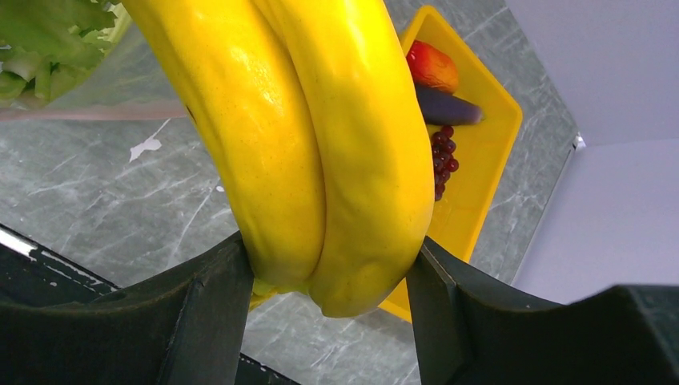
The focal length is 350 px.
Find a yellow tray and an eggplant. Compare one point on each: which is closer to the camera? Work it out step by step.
Yellow tray: pixel (484, 140), depth ~ 56.5 cm
Eggplant: pixel (446, 110), depth ~ 49.3 cm
Compare the depths: 49.3 < 56.5
Closer to the camera: eggplant
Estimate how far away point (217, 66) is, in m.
0.09
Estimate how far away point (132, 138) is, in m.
0.34
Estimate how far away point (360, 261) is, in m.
0.11
